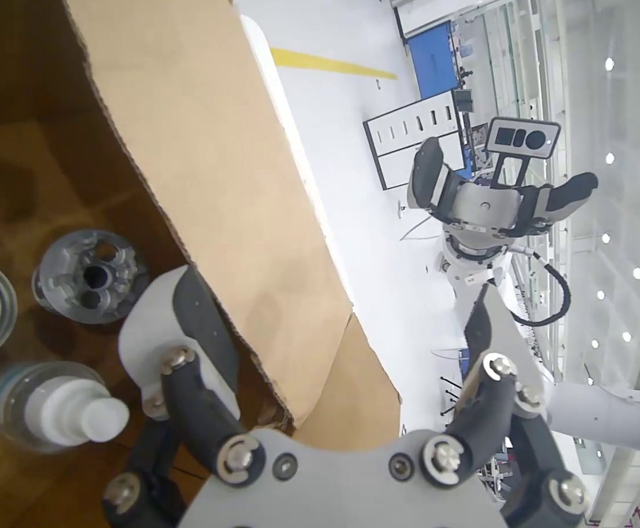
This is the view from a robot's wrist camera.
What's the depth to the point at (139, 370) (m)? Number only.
0.083

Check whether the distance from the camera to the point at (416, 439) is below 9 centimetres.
Yep

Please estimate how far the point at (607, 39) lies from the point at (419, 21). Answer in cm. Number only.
311.8

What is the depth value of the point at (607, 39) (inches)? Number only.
143.9

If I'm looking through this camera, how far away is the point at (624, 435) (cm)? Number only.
36.6

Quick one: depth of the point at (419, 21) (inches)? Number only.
171.7

